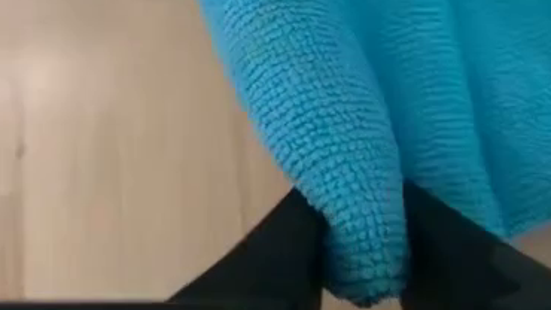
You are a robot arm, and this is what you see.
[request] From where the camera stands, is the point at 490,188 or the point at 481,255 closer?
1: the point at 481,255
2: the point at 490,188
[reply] 1
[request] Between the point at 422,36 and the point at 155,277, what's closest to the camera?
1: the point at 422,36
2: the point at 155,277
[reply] 1
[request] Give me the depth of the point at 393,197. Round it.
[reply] 3 inches
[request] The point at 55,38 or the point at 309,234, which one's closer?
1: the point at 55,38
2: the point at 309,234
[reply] 2
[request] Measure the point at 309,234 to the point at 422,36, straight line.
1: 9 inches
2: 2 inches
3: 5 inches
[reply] 2
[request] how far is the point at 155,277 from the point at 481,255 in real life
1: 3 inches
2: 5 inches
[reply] 2
